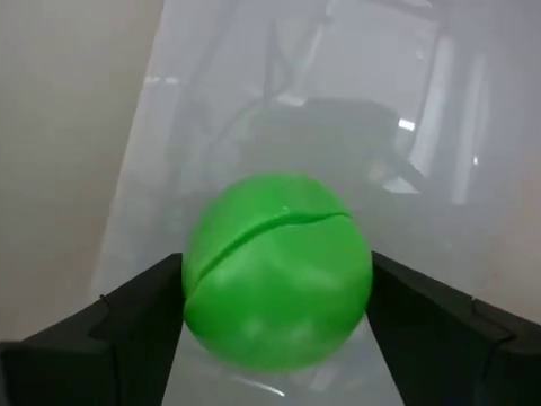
Guess how far the green ball located at (x=276, y=258) is from the lens. (in inches) Roughly is fine. -> ~3 in
Teleop question: on the wrist feed, do I drive up or down to aim at the green ball located at (x=276, y=258)? -> up
